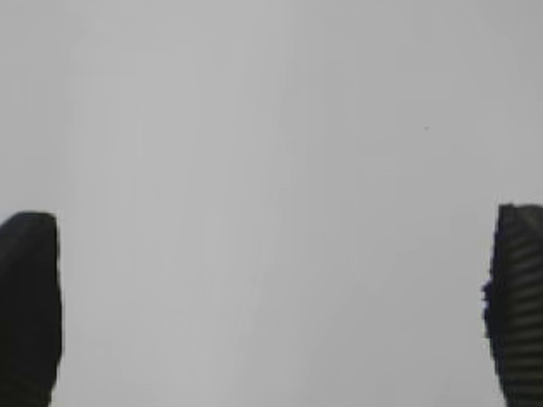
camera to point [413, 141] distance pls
Approx. 42.0 cm
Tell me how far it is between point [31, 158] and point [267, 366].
Approx. 15.2 cm
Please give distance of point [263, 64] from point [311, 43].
Approx. 3.0 cm
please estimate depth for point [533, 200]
Approx. 40.5 cm
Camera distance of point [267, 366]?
Approx. 36.4 cm
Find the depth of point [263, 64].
Approx. 44.2 cm
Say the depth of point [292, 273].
Approx. 38.4 cm
